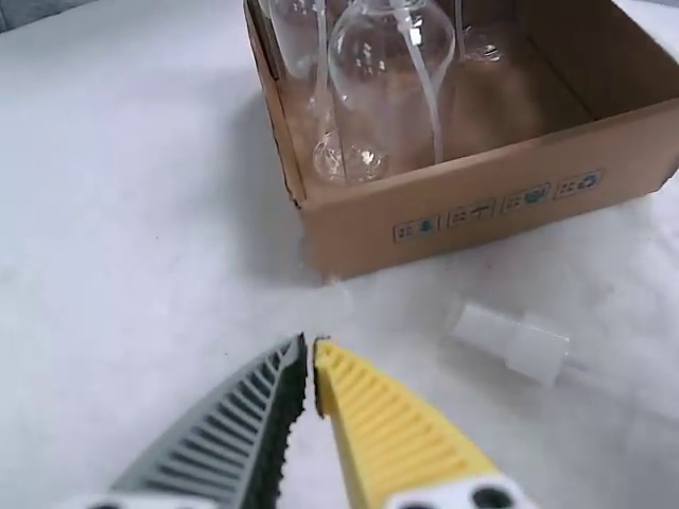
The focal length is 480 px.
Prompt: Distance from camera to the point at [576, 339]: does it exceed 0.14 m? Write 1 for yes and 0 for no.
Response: 1

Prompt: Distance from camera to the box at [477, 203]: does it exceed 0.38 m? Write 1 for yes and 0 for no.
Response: 0

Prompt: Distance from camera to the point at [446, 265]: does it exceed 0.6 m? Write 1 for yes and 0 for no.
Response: 0

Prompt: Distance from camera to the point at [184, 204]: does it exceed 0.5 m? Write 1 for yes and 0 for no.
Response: 0

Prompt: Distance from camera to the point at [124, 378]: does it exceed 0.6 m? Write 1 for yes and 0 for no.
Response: 0

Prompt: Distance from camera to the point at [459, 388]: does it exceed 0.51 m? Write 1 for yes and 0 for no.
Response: 0

